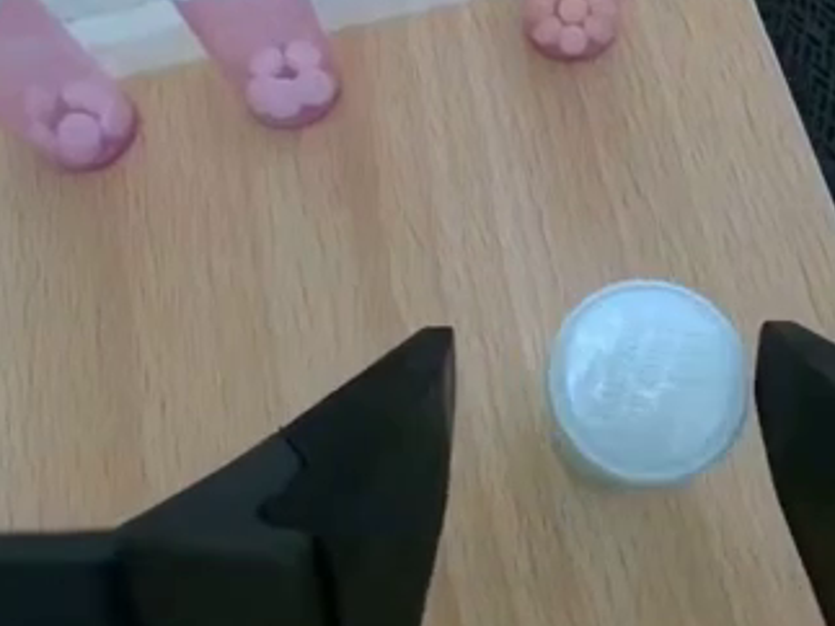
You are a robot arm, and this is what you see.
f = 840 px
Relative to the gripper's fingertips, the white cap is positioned 0.5 cm to the right, 0.1 cm down and 0.3 cm back.
